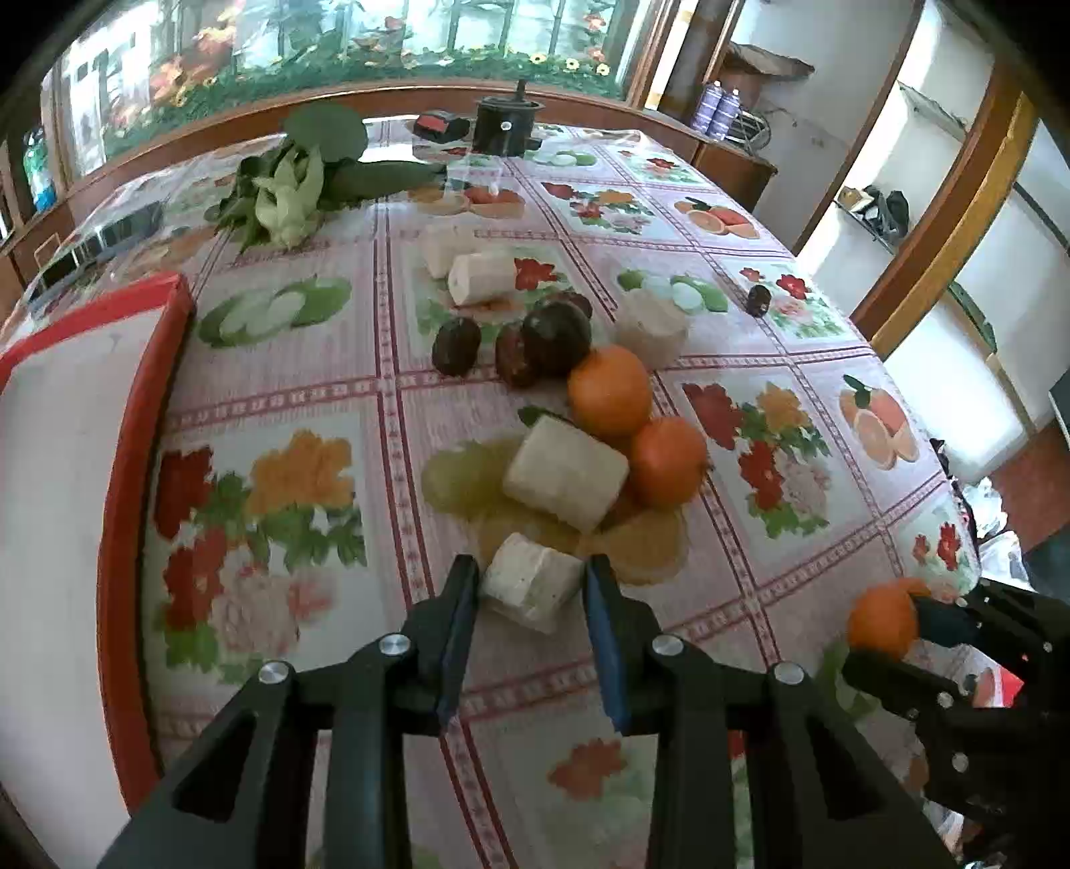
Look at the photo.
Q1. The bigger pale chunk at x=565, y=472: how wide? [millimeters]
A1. 36 mm

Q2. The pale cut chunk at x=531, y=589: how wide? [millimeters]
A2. 24 mm

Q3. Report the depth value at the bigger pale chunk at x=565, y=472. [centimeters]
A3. 12.7 cm

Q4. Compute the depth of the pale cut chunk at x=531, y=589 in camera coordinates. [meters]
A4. 0.105 m

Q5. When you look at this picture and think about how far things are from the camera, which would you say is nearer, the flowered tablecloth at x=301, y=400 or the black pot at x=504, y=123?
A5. the flowered tablecloth

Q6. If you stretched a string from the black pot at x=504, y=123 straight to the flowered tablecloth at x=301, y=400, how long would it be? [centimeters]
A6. 34.7 cm

